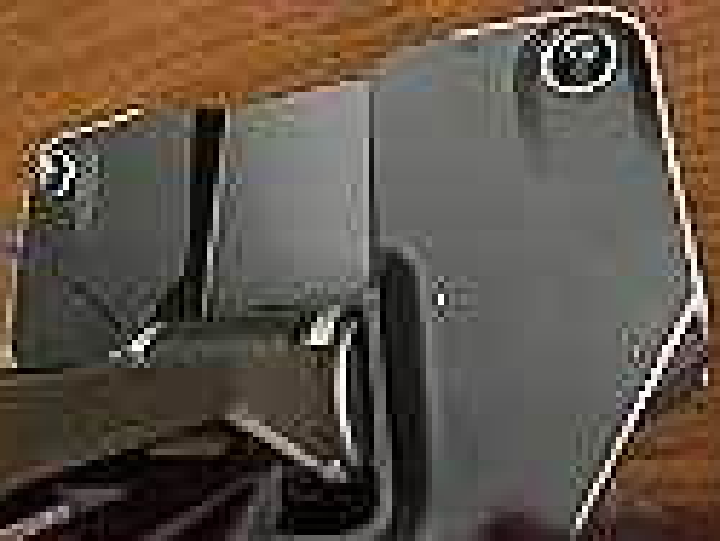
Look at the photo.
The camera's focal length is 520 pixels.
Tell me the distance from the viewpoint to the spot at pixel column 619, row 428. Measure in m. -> 0.366
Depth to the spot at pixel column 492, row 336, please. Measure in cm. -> 39.9
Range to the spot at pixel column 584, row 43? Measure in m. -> 0.400
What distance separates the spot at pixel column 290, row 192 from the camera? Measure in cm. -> 51.6
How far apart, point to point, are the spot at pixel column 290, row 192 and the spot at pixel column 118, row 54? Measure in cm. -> 49.6
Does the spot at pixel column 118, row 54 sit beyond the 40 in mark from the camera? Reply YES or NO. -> NO.
